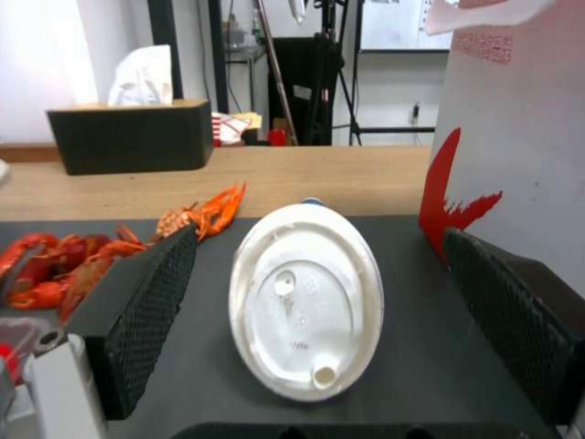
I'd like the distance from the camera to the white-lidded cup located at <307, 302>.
16.2cm
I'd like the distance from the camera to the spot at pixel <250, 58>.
155.5cm
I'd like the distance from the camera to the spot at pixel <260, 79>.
197.9cm
